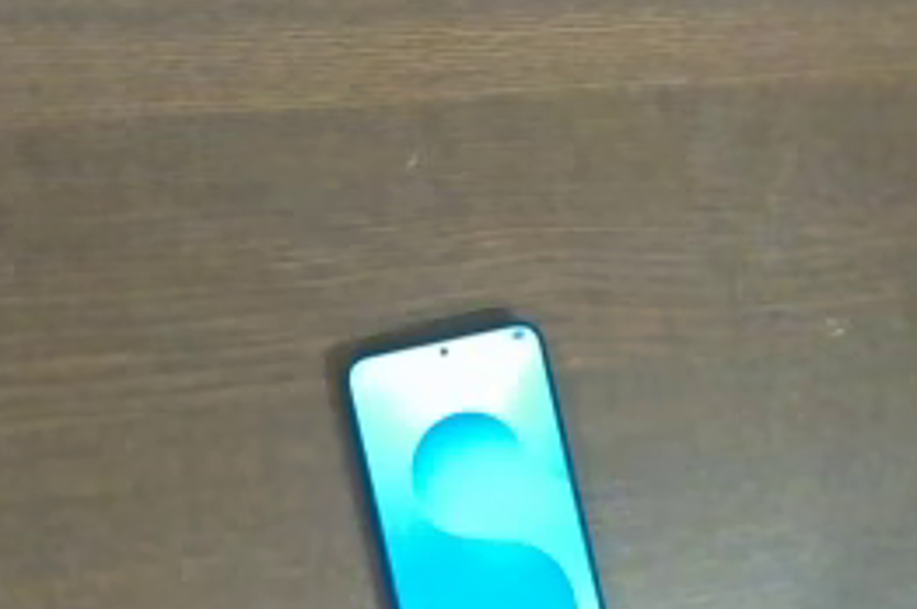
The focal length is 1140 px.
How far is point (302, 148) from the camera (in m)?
0.42
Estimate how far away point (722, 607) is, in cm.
44.0
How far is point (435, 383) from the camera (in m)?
0.41
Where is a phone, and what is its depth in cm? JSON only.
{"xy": [456, 421], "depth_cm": 41.2}
